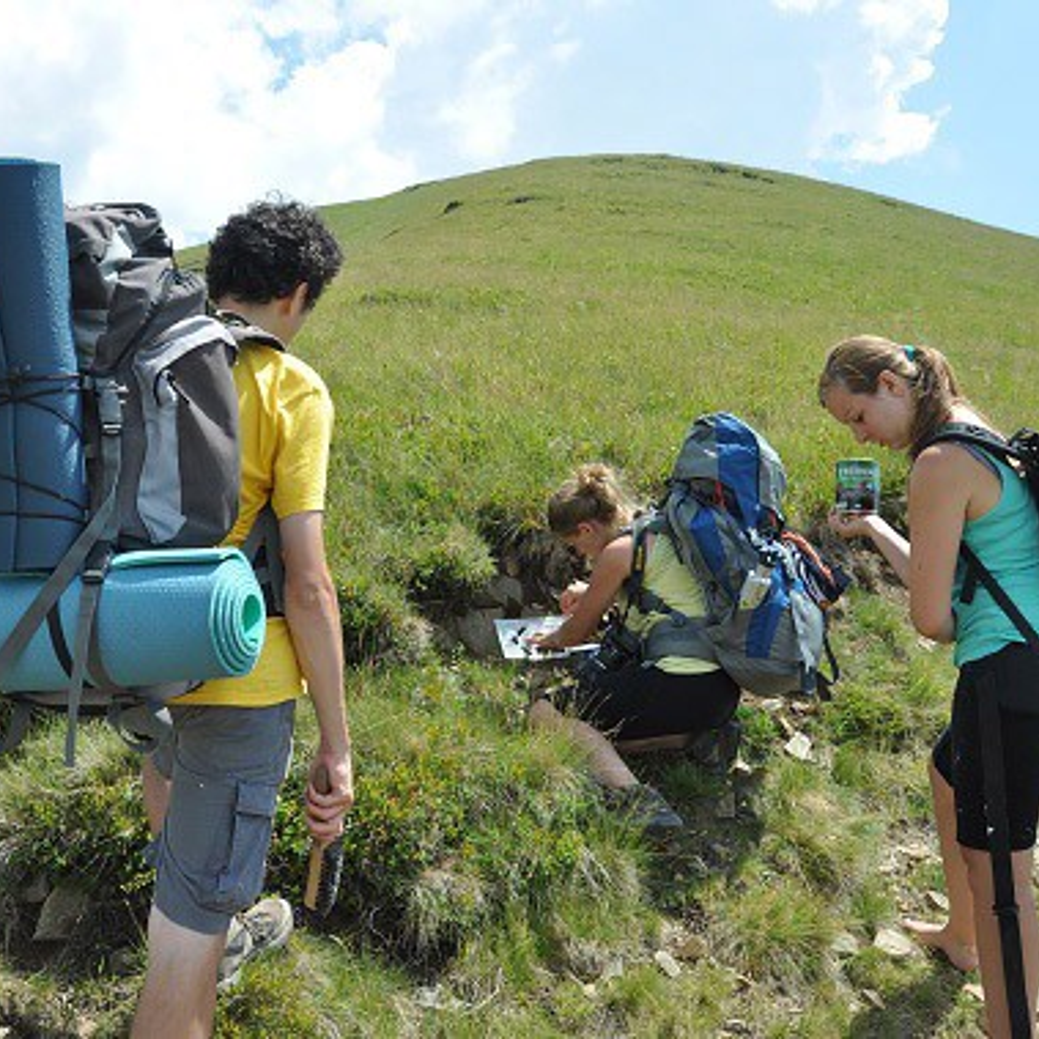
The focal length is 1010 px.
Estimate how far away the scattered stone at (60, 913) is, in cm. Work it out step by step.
Opposite edges: (60, 885), (60, 941)
Physical size ≈ 22.8 cm
Apparent size = 941 − 885 = 56 px
Distance from the camera = focal length × physical size ÷ apparent size = 1010 × 22.8 ÷ 56 = 411.2 cm
